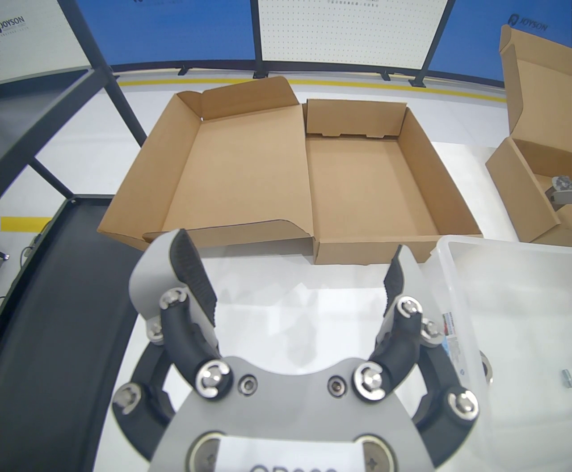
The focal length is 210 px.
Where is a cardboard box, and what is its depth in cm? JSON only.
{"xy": [229, 166], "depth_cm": 34.3}
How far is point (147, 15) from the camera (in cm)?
126.8
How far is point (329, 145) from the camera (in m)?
0.436
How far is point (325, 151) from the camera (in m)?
0.428
